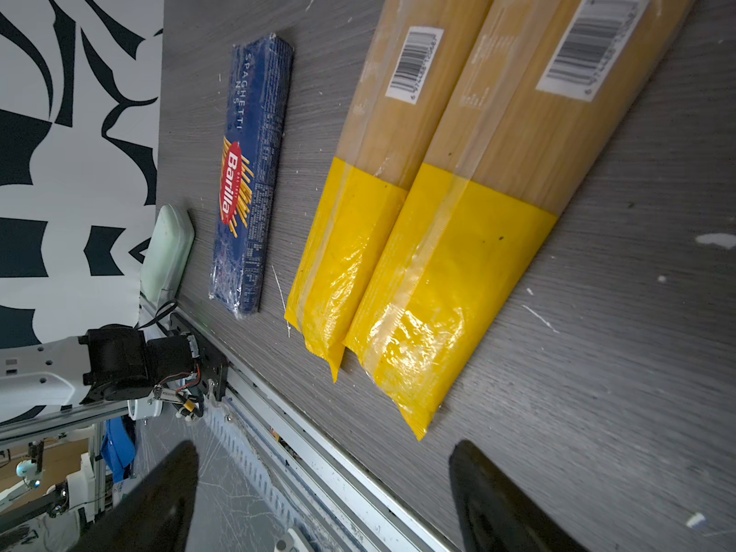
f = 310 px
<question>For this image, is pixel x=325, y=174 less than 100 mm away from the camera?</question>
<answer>no</answer>
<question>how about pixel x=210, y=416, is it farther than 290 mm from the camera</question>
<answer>yes</answer>
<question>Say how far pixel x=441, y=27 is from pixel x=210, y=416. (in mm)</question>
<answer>Approximately 496 mm.</answer>
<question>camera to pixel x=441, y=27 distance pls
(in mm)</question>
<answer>It's about 190 mm away.</answer>
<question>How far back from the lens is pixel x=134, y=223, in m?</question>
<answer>0.609 m from the camera.</answer>
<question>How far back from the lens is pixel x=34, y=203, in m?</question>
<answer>That's 0.480 m.</answer>
